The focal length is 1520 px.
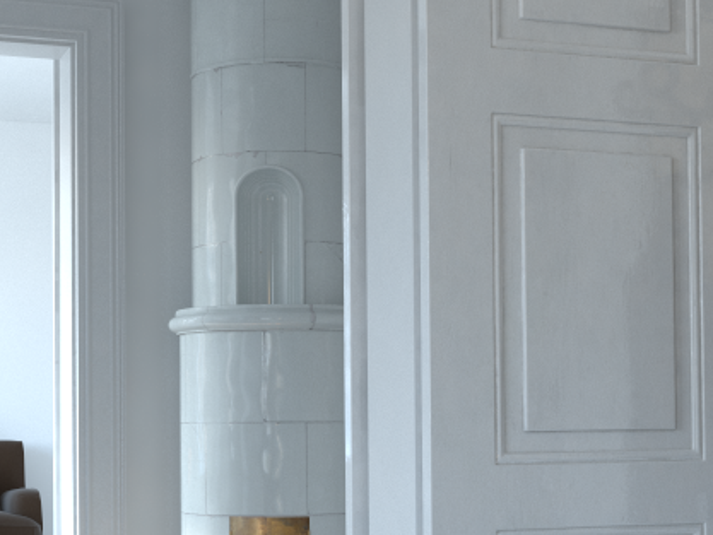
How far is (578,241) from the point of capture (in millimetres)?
2683

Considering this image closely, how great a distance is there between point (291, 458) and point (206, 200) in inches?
37.9

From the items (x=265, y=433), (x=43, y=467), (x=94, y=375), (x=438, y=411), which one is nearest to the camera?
(x=438, y=411)

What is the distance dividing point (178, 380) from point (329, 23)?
1.41 m

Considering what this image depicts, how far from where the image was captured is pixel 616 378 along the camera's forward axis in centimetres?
269

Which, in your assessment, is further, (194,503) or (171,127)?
(171,127)

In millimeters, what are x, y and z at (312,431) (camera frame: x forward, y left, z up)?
(5093, 150, -555)

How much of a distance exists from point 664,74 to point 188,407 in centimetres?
284

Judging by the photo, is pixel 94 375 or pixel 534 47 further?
pixel 94 375

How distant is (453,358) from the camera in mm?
2572

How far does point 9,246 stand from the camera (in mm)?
9358

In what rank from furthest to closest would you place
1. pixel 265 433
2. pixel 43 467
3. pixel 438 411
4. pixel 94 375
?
pixel 43 467, pixel 94 375, pixel 265 433, pixel 438 411

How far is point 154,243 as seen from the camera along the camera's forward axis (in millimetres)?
5606

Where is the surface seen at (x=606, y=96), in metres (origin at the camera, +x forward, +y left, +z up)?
(2.73, -0.44, 0.30)

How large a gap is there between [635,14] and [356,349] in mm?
795

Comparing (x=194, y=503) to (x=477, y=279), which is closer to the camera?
(x=477, y=279)

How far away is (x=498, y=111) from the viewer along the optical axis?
265cm

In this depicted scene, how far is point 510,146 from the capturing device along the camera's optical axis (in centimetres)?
266

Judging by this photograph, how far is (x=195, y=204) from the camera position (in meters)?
5.39

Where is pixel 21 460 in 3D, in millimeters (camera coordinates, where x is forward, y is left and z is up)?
(9016, 2018, -1162)

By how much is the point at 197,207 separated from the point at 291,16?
738 mm

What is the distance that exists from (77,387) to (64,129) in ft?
3.19

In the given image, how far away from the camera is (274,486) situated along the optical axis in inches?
199
